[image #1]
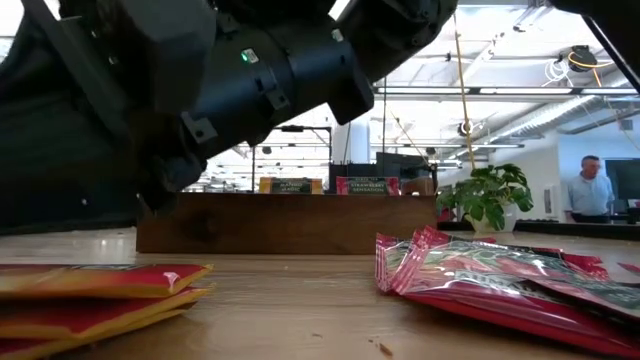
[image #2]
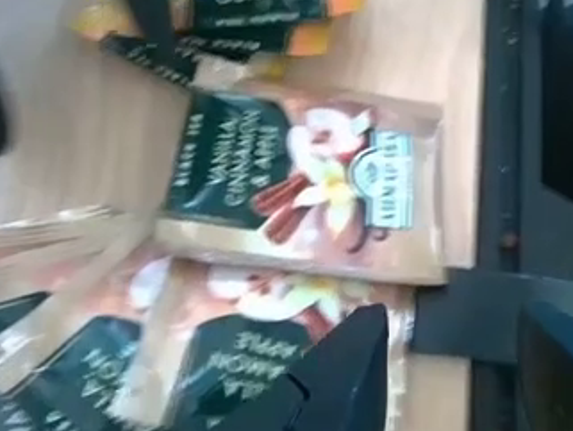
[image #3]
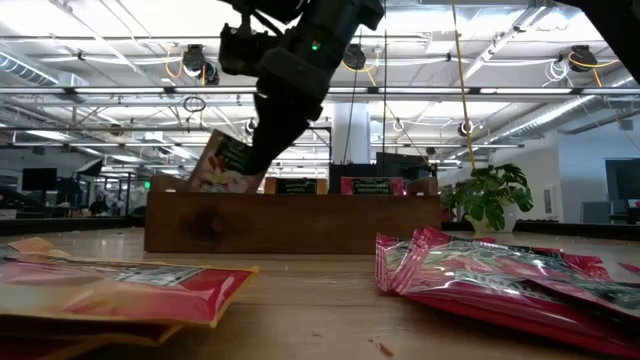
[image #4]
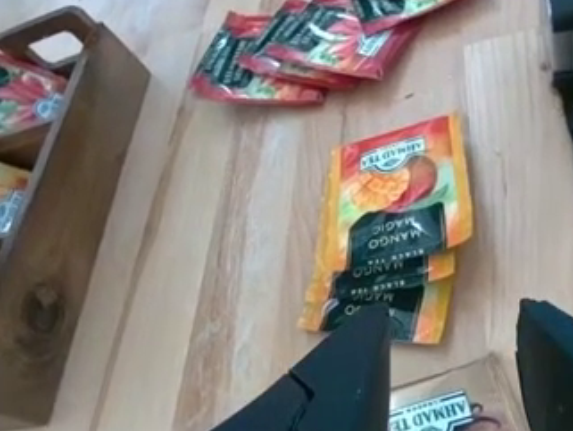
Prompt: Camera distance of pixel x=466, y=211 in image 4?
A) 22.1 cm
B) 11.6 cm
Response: A

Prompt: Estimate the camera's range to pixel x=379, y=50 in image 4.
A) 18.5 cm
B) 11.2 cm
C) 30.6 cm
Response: C

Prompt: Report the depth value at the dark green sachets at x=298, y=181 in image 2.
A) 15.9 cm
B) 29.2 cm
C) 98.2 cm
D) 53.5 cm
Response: A

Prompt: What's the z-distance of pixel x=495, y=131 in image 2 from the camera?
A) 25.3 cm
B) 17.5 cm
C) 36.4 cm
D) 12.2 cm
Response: B

